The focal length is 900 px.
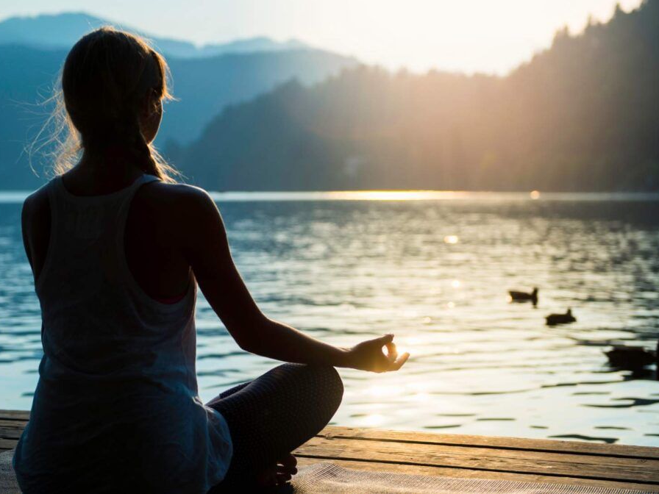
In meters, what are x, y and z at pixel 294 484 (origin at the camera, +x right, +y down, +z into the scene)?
(-0.16, 1.11, 4.23)

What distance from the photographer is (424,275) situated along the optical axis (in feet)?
106

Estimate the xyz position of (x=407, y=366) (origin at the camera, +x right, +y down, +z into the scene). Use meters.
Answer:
(1.25, 1.92, 14.48)

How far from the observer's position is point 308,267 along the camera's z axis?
115ft

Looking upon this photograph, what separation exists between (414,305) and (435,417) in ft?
41.1

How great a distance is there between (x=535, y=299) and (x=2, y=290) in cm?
1579

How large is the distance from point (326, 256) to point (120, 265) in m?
37.6

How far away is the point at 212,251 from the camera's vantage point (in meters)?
2.78

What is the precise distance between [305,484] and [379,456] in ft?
2.65

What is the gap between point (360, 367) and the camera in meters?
3.44

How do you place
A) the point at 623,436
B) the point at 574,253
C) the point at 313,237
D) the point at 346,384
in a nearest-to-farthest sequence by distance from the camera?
1. the point at 623,436
2. the point at 346,384
3. the point at 574,253
4. the point at 313,237

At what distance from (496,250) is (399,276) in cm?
1443

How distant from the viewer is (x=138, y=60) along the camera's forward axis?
2781 mm

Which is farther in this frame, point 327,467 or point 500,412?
point 500,412

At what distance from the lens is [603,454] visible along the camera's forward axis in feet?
16.2

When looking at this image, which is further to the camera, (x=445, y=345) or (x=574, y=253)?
(x=574, y=253)

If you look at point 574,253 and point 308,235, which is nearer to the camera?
point 574,253

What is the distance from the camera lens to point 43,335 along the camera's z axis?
2994 millimetres

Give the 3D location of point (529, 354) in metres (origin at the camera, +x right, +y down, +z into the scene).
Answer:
(3.44, 1.86, 15.61)

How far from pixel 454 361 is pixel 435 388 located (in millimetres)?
2448

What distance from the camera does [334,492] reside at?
413 cm

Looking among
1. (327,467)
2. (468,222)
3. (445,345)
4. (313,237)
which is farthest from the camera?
(468,222)

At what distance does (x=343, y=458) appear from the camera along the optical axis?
4945mm
